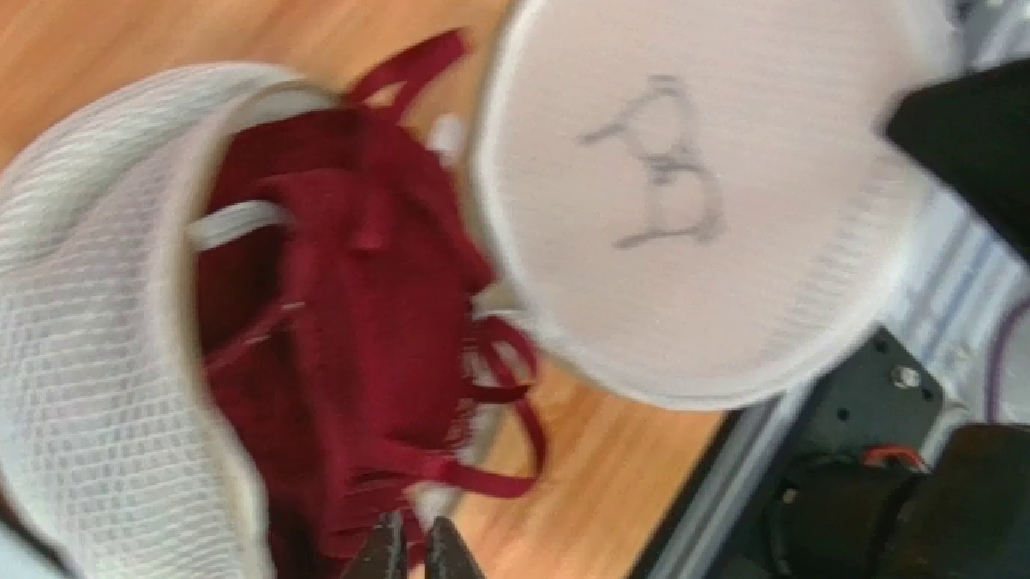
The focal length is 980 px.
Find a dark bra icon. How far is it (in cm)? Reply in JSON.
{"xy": [656, 124], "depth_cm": 27.8}
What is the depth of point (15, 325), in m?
0.254
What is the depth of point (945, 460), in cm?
36.3
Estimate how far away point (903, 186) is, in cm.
26.5
